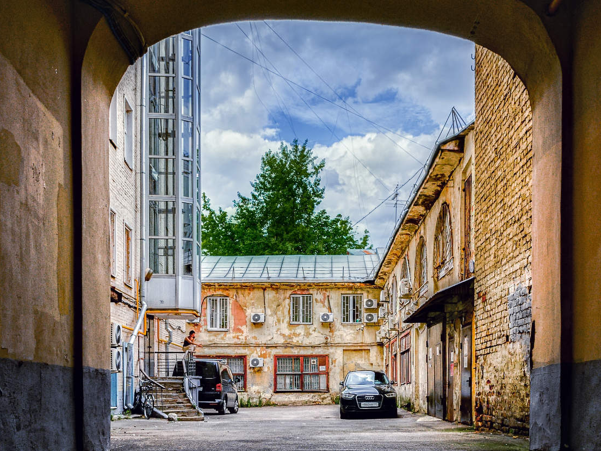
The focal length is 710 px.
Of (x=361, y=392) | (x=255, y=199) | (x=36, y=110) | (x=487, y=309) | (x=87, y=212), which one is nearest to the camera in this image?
(x=36, y=110)

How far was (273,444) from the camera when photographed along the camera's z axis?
28.7ft

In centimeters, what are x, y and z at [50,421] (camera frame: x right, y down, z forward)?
(-213, 167, 607)

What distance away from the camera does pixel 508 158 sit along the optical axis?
35.0 ft

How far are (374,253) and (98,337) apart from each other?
34134mm

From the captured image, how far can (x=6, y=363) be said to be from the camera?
5261 mm

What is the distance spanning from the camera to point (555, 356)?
6.85 metres

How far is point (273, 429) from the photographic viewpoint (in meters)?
13.8

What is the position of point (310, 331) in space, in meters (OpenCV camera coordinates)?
(0.49, 5.24, 34.95)

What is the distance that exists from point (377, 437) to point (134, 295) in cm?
1019

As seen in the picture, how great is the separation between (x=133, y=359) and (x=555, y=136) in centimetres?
1414

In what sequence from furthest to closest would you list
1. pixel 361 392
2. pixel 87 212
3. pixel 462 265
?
1. pixel 361 392
2. pixel 462 265
3. pixel 87 212

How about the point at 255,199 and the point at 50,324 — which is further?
the point at 255,199

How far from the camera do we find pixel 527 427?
9265 millimetres

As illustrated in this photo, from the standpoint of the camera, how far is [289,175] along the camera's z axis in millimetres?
44797

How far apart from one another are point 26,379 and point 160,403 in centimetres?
1373

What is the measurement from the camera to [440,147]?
46.2ft

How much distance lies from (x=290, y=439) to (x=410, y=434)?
2.39 meters

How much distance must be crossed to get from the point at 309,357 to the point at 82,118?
94.2 ft

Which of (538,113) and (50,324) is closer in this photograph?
(50,324)

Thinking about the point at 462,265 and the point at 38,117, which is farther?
the point at 462,265

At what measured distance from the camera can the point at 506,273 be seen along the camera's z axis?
10635 mm

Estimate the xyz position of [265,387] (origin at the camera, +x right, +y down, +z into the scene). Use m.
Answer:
(-1.67, 7.76, 33.98)
